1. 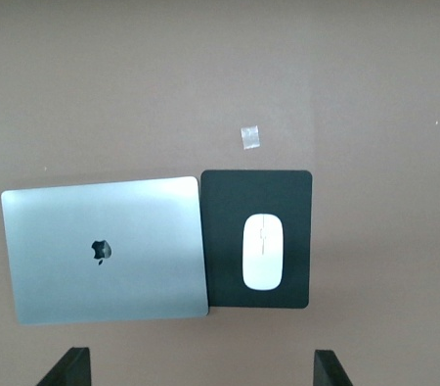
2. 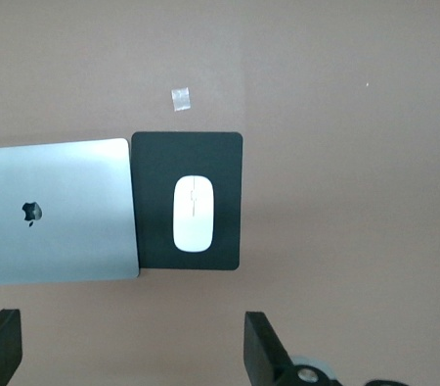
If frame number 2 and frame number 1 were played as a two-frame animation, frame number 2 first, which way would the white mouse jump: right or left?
right
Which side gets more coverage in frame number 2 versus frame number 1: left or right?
right
